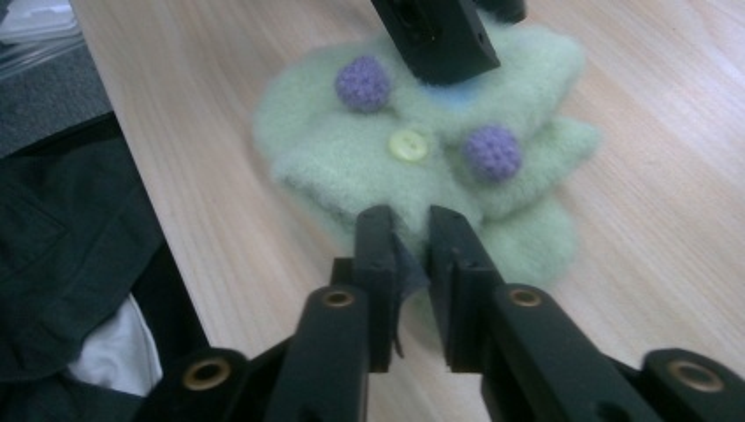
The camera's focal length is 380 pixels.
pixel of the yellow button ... [406, 143]
